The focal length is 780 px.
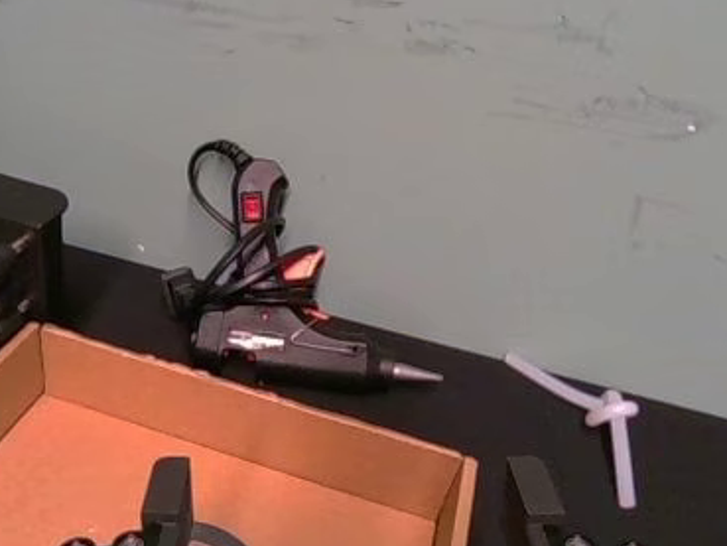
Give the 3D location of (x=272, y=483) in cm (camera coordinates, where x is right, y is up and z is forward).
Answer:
(-3.9, -9.1, 33.6)

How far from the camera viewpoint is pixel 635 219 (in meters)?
0.37

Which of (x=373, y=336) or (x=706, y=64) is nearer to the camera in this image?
(x=706, y=64)

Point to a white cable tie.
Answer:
(597, 414)

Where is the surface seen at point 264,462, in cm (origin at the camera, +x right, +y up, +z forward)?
(-4.4, -8.3, 34.1)

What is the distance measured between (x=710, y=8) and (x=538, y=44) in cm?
6.8

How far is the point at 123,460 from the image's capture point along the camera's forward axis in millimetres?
332

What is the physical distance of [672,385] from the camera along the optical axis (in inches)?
16.25

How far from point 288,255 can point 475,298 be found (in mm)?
103

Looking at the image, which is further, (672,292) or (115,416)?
(672,292)

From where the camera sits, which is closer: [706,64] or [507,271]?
[706,64]

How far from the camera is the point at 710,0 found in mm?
313

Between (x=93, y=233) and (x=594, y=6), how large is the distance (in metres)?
0.30

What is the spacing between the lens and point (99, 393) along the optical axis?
1.138 ft

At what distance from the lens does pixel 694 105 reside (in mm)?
336

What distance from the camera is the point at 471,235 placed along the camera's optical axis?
39.4 cm

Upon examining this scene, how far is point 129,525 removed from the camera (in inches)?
12.02

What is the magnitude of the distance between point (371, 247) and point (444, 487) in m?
0.14
